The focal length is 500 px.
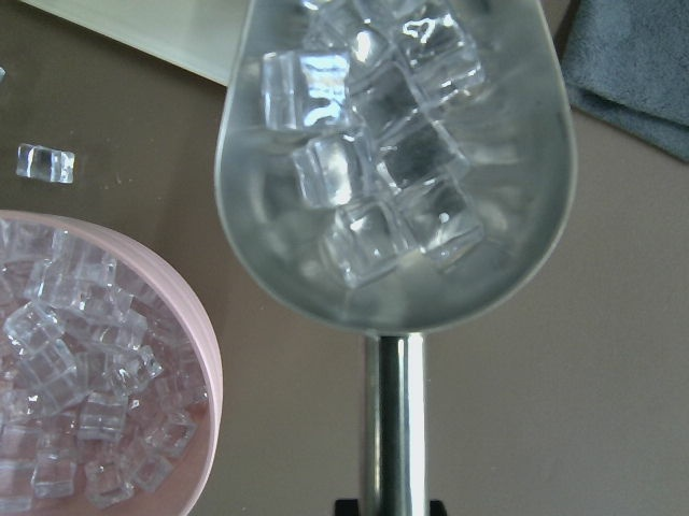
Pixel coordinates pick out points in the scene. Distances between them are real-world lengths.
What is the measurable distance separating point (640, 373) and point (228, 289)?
0.283 m

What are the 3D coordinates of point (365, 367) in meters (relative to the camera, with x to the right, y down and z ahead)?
(0.005, 0.027, 0.120)

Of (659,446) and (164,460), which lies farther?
(659,446)

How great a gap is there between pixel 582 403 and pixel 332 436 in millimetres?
175

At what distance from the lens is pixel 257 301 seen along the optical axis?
1.104 feet

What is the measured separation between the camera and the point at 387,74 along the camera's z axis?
0.157 meters

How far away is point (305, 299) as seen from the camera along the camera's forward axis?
139 mm

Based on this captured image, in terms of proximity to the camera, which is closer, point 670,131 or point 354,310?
point 354,310

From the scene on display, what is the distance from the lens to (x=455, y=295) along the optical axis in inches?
5.80

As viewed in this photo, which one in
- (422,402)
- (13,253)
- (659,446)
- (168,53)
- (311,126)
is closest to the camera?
(422,402)

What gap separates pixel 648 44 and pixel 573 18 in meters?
0.045

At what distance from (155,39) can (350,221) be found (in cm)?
22.6

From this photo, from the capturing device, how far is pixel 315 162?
150 millimetres

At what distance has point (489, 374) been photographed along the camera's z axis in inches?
13.38

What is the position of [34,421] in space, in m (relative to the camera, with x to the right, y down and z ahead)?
(-0.196, 0.105, 0.312)

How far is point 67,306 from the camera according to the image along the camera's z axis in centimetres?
27.5

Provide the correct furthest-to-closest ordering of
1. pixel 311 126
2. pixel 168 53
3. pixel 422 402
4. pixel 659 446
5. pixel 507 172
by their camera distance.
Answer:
1. pixel 659 446
2. pixel 168 53
3. pixel 507 172
4. pixel 311 126
5. pixel 422 402

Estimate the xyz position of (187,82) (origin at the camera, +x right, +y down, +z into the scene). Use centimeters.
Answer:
(-9.8, -10.8, 30.8)

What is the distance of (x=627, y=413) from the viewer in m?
0.341

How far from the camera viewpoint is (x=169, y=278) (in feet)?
0.857

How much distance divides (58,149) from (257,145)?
24.2 centimetres

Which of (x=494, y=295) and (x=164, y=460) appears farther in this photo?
(x=164, y=460)

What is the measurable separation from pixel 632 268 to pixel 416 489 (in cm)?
27.2
